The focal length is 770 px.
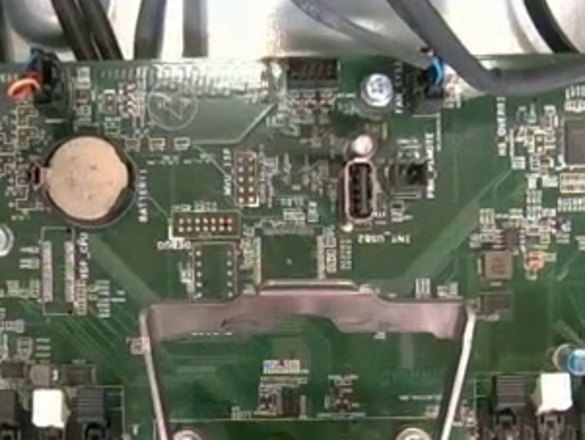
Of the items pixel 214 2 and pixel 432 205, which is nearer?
pixel 432 205

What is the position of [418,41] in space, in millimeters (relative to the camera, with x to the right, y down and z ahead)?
(33, -46, 212)

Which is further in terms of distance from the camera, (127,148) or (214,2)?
(214,2)

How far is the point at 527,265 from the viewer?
191 millimetres

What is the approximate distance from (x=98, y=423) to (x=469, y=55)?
0.379 ft

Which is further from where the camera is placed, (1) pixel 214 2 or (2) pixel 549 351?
(1) pixel 214 2

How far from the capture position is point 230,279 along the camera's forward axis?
189 millimetres

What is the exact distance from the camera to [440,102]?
18.7cm

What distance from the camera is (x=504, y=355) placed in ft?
0.618

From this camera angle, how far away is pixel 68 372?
186 mm

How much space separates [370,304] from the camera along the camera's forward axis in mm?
187

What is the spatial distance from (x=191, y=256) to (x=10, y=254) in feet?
0.147

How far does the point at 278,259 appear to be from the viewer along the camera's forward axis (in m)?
0.191

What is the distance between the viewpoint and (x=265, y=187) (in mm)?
193

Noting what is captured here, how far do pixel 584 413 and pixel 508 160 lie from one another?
64 millimetres

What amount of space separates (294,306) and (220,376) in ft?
0.082

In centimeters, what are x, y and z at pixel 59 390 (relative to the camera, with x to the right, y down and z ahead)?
(-5.3, 3.8, 16.9)

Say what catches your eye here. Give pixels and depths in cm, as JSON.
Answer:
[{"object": "thin silver-grey frame-shaped cpu cover", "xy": [304, 312], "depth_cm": 18.7}]
